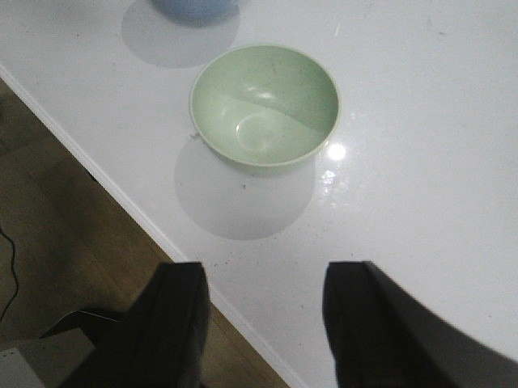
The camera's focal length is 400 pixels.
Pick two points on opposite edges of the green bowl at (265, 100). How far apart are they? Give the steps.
Actual span ≈ 13.1 cm
Edges: (190, 105), (338, 105)
Span in pixels = 338 - 190 = 148 px
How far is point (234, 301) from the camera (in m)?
0.340
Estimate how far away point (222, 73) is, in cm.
38.5
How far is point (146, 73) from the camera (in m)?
0.443
